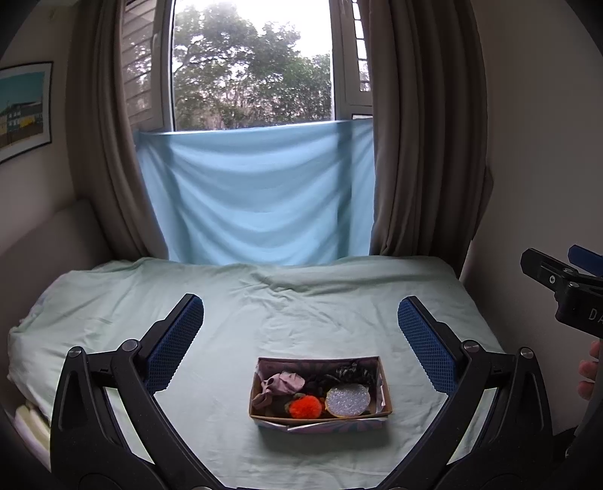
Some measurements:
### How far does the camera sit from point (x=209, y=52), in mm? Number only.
850

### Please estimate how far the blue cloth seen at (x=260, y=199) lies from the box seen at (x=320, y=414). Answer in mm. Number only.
978

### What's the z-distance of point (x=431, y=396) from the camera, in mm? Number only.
446

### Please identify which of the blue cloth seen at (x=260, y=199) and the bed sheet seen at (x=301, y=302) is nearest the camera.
bed sheet

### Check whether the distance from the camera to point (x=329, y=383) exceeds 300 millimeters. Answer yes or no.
Yes

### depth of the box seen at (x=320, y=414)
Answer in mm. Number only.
415

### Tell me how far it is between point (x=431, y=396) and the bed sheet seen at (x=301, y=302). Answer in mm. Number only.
570

